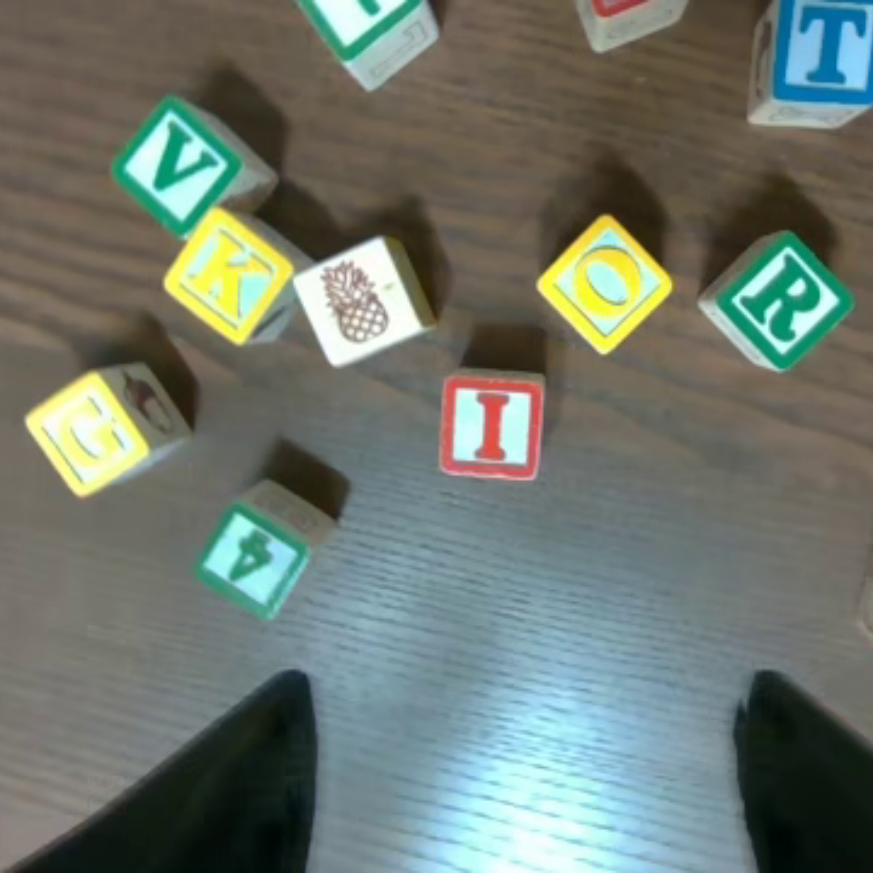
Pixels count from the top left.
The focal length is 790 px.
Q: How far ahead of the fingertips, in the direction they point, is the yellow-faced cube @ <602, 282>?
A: 154mm more.
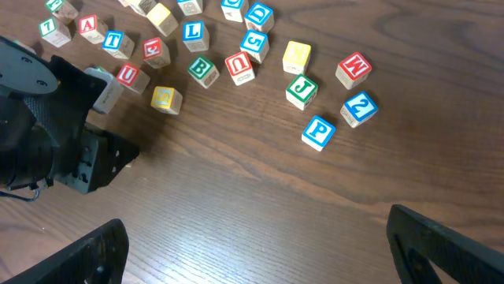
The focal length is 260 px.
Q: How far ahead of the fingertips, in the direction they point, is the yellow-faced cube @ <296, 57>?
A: 277mm more.
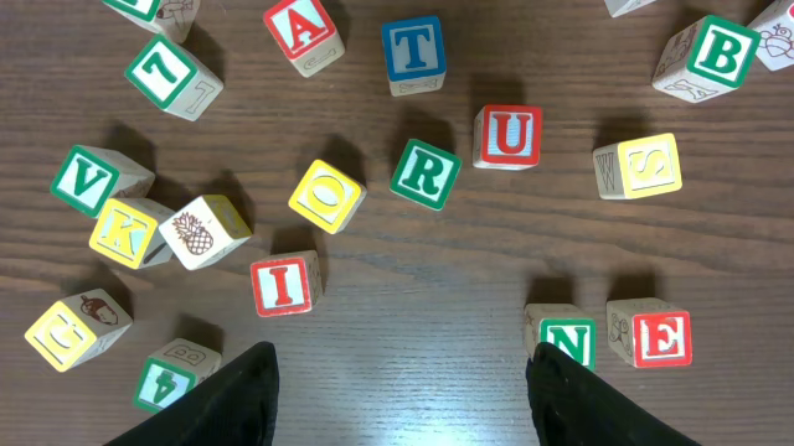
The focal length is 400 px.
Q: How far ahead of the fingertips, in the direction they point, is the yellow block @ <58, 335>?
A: 98mm more.
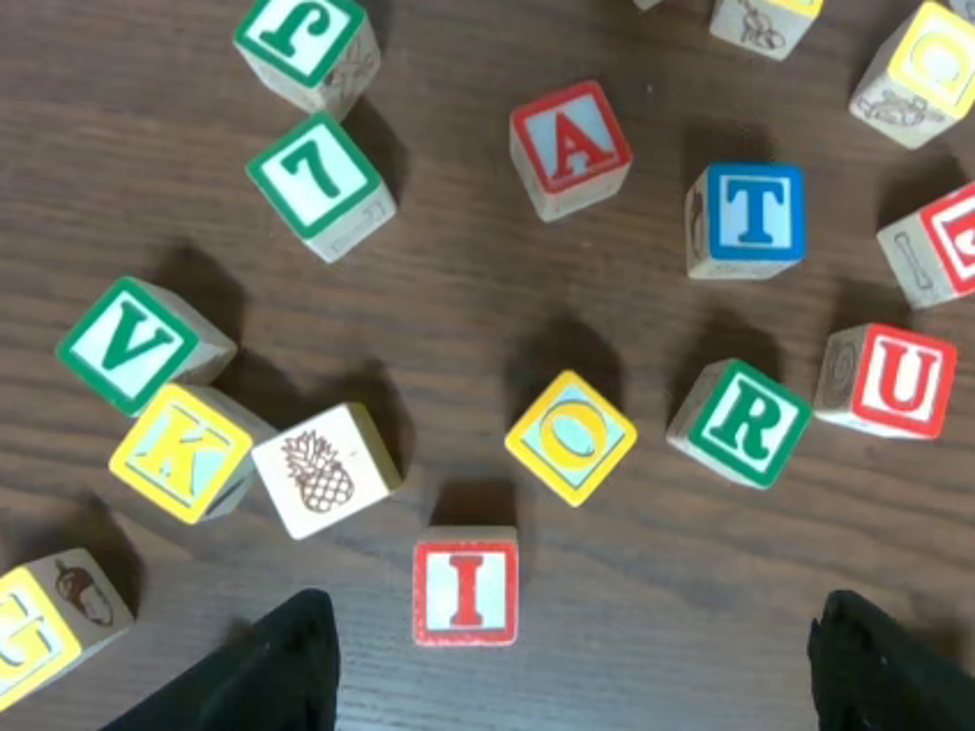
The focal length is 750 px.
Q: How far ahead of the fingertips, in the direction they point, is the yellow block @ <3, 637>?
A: 79mm more.
